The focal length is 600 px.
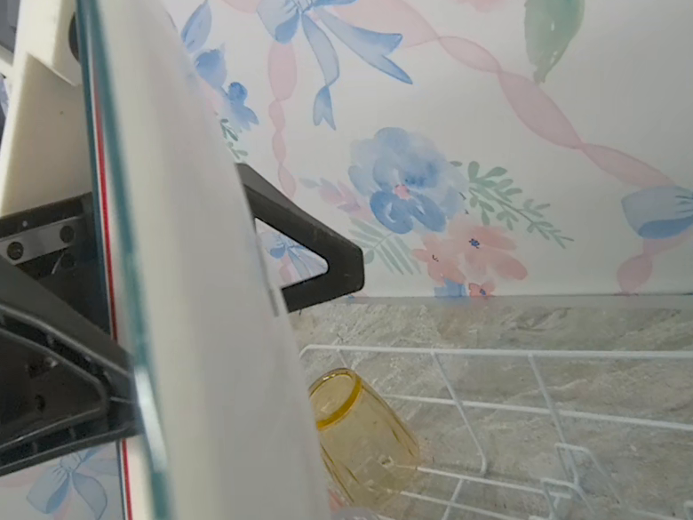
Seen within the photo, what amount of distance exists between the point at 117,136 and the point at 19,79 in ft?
0.433

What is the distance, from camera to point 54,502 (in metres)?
0.800

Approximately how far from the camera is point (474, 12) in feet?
1.692

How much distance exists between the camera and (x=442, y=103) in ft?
1.950

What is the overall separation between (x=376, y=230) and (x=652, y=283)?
12.64 inches

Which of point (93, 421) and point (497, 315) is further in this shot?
point (497, 315)

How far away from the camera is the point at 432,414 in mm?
608

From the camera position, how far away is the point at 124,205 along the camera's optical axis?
0.071 meters

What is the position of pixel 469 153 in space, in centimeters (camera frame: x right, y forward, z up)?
(12.0, 61.3, 10.1)

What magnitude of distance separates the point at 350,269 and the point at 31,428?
112 millimetres

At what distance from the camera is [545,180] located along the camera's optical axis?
58.3 cm

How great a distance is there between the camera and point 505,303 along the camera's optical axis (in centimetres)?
67.6

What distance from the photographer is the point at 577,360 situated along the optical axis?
0.557 m

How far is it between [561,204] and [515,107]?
10.4 centimetres

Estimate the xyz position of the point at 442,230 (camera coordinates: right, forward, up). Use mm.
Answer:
(107, 708, 32)

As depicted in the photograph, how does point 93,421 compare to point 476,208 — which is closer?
point 93,421

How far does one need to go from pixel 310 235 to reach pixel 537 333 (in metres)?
0.449

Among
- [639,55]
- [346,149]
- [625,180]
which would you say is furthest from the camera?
[346,149]

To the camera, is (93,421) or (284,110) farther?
(284,110)

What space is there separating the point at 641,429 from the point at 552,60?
282mm

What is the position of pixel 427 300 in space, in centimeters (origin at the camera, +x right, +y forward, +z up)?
(10.0, 78.7, -4.9)

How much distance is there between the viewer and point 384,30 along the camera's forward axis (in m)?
0.578

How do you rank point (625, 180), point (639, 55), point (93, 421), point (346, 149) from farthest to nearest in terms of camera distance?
point (346, 149), point (625, 180), point (639, 55), point (93, 421)
